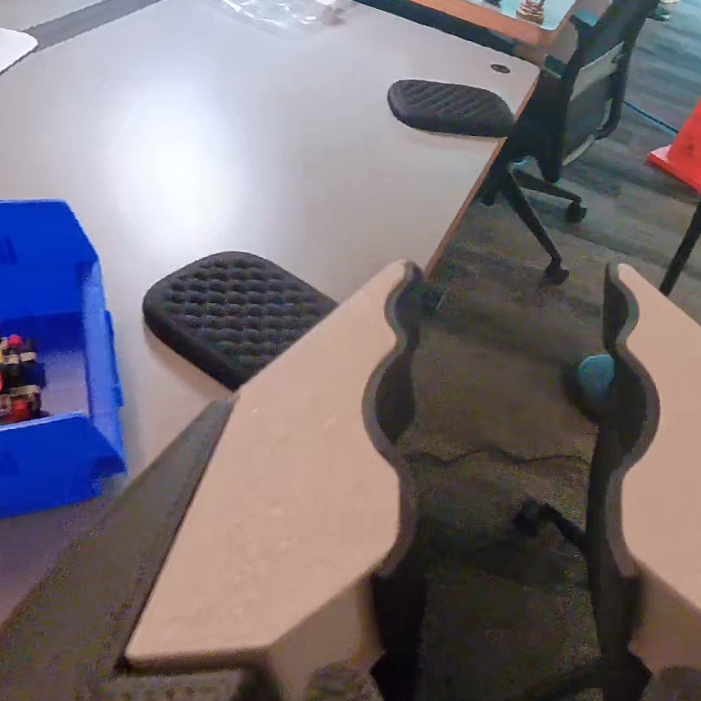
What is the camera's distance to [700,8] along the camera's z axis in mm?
4341

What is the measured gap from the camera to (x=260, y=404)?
0.099 metres

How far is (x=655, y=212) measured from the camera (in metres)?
2.245

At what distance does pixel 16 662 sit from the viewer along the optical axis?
72 millimetres

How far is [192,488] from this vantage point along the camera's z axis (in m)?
0.088

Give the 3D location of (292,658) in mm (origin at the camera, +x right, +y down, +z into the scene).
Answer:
(-4, 29, 67)

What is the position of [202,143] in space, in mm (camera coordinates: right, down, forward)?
(-157, -242, 823)

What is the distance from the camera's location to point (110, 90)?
0.883m

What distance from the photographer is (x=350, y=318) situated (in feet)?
0.379

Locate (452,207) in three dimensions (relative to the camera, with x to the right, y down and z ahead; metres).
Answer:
(0.129, -0.176, 0.793)

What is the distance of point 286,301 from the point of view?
2.038ft

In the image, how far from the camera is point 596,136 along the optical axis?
1.845m
